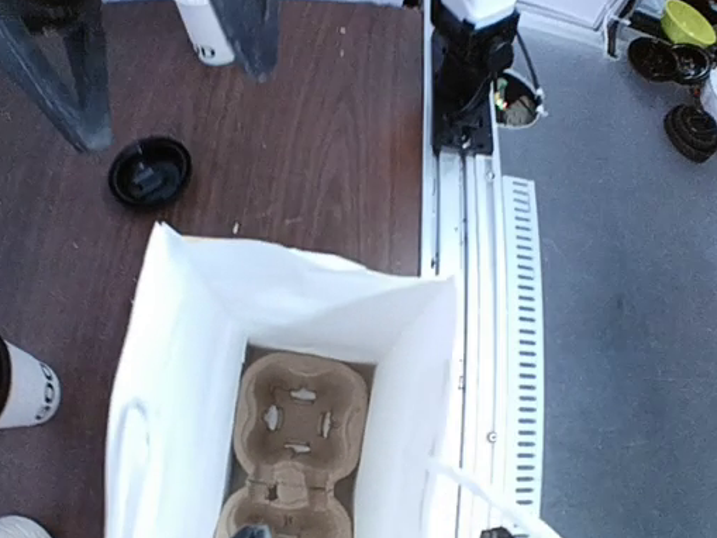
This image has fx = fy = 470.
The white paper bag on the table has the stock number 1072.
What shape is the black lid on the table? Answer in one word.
Round
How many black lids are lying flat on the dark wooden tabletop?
There is one black lid lying on the tabletop.
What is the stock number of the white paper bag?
The white paper bag's stock number is 1072.
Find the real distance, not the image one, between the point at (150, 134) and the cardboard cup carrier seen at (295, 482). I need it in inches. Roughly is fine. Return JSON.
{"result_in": 16}
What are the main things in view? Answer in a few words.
White paper bag, cup carrier, paper cups, black lid, table
